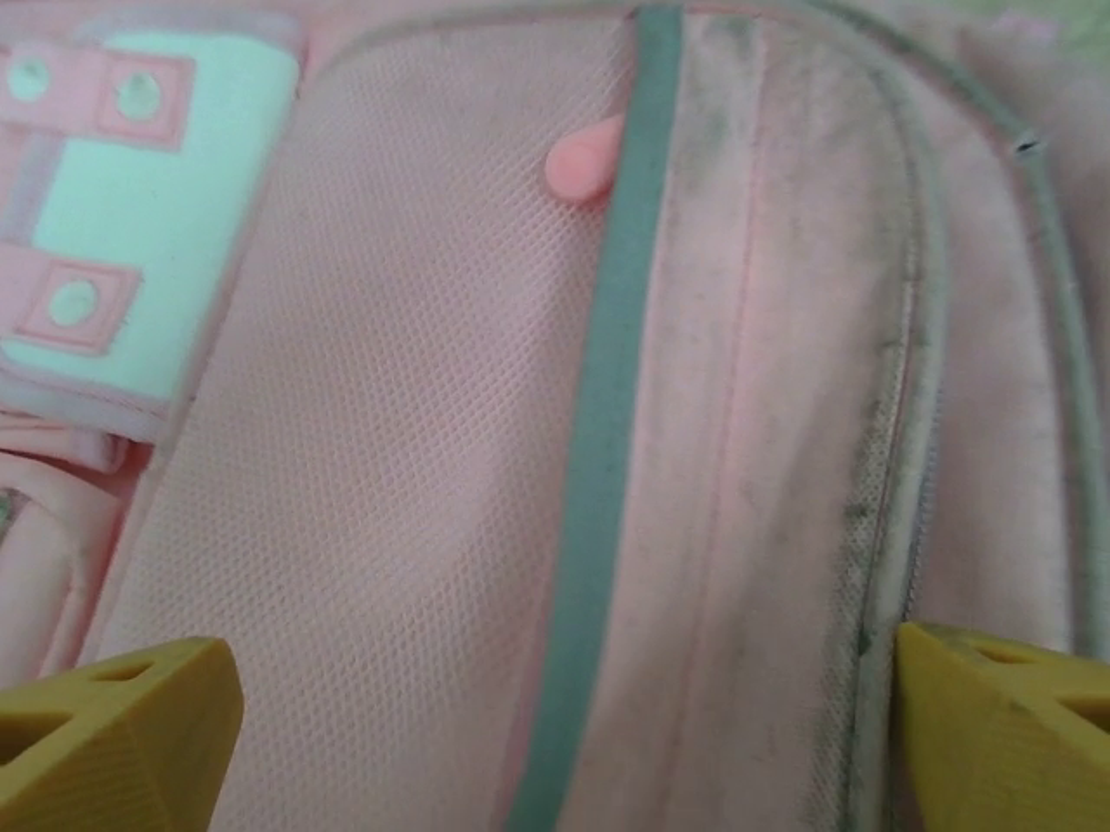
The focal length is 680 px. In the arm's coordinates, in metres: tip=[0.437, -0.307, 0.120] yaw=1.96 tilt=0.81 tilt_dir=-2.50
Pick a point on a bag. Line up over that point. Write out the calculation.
Bag: pixel (656, 442)
Where the gripper would land: (570, 656)
Error right in the image ≈ 0.015 m
Error up in the image ≈ 0.033 m
Image right, in the arm's axes = (cos(yaw), sin(yaw)) = (cos(1.96), sin(1.96)) = (-0.379, 0.925)
Image up, in the arm's axes = (-sin(yaw), cos(yaw)) = (-0.925, -0.379)
Move = error right · image right + error up · image up = 0.015 · (-0.379, 0.925) + 0.033 · (-0.925, -0.379) = (-0.036, 0.001) m
Goal = tip + move = (0.437, -0.307) + (-0.036, 0.001) = (0.401, -0.306) m
Length of the move = √((-0.036)² + 0.001²) = 0.036 m
Lined up before moving (within 0.02 m)? 0.036 ≥ 0.02, so no
